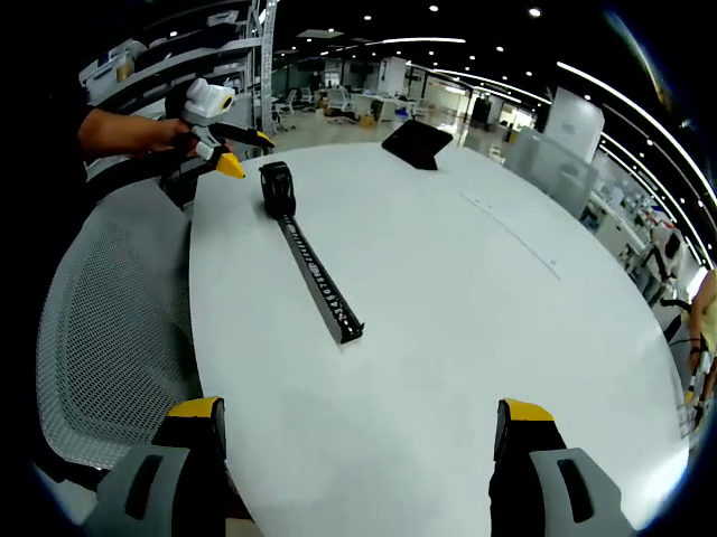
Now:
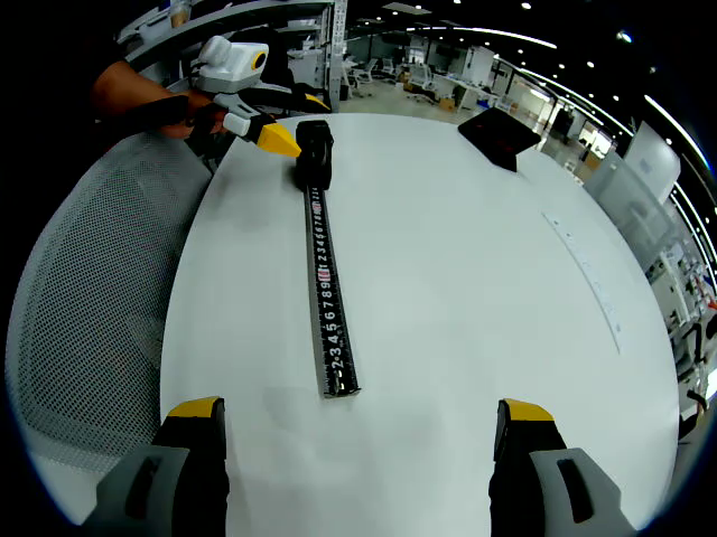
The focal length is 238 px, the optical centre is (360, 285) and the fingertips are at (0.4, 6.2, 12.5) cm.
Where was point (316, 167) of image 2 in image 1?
[283, 199]
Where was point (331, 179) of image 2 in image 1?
[295, 207]
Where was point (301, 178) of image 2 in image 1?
[272, 210]
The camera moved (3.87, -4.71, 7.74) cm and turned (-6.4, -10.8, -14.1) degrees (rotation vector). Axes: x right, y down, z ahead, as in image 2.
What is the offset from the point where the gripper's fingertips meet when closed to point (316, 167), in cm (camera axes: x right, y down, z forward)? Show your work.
Match in image 1: (283, 199)
Lens distortion: small
Corrected for the turn = (283, 199) rotated by (6.4, 10.8, 14.1) degrees = (354, 160)
Disparity in x = 354 − 316 = 38 px
Pixels from centre = 354 − 360 = -6 px
Depth = (focal length × move right − pixels from centre × move ahead) ÷ disparity = (238 × 3.87 − (-6) × 7.74) ÷ 38 = (921.06 − (-46.44)) ÷ 38 = 967.5 ÷ 38 = 25.5 cm
Right of the camera ≈ -5.2 cm
Down from the camera ≈ -14.2 cm
Offset = (right, down, depth) − fingertips = (-5.2, -14.2, 25.5) − (0.4, 6.2, 12.5) = (-5.6, -20.4, 13.0) cm
If I closed now, would that point be between the fingertips? no
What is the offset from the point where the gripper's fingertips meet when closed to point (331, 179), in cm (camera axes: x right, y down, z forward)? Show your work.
Match in image 1: (295, 207)
Lens distortion: small
Corrected for the turn = (295, 207) rotated by (6.4, 10.8, 14.1) degrees = (363, 170)
Disparity in x = 363 − 331 = 32 px
Pixels from centre = 363 − 360 = 3 px
Depth = (focal length × move right − pixels from centre × move ahead) ÷ disparity = (238 × 3.87 − 3 × 7.74) ÷ 32 = (921.06 − 23.22) ÷ 32 = 897.84 ÷ 32 = 28.1 cm
Right of the camera ≈ -3.8 cm
Down from the camera ≈ -13.6 cm
Offset = (right, down, depth) − fingertips = (-3.8, -13.6, 28.1) − (0.4, 6.2, 12.5) = (-4.2, -19.8, 15.6) cm
If I closed now, would that point be between the fingertips? no
